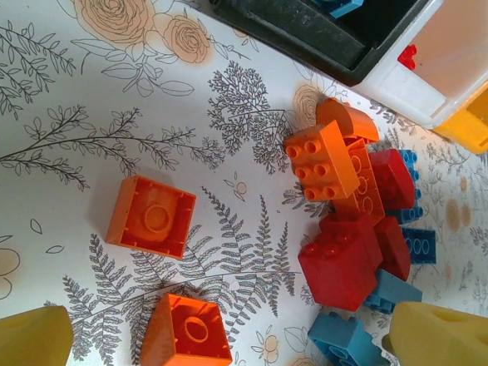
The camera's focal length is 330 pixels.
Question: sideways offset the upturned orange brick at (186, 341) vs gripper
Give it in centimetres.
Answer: Estimate: 1.9 centimetres to the left.

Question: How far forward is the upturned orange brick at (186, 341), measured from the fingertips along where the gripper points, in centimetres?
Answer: Estimated 3.3 centimetres.

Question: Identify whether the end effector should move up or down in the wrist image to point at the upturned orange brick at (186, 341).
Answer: Direction: down.

